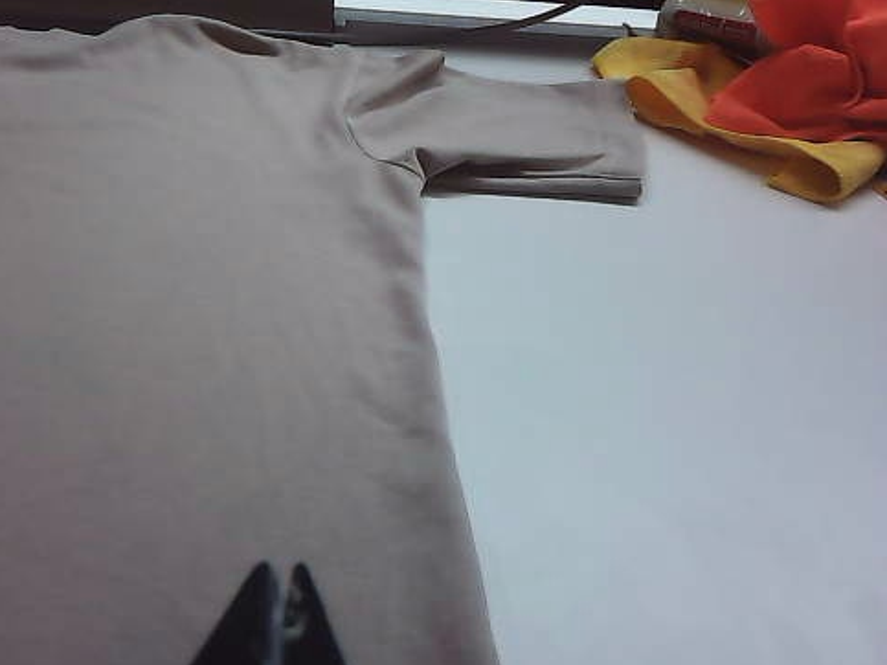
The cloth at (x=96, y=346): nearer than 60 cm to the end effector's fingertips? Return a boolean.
true
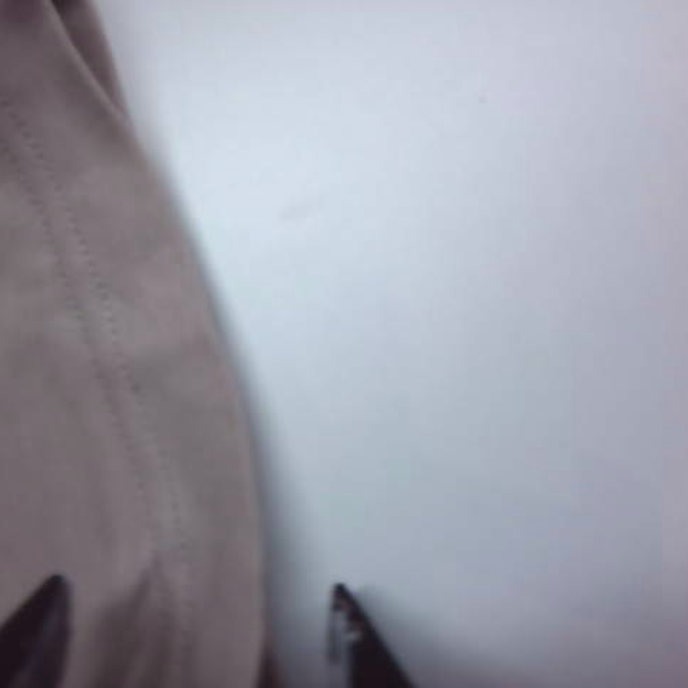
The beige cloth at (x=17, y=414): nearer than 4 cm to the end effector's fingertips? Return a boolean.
false
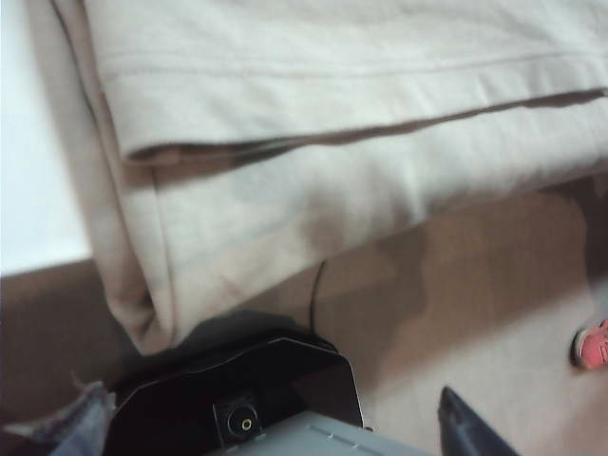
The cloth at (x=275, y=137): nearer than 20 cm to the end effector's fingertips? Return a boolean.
true
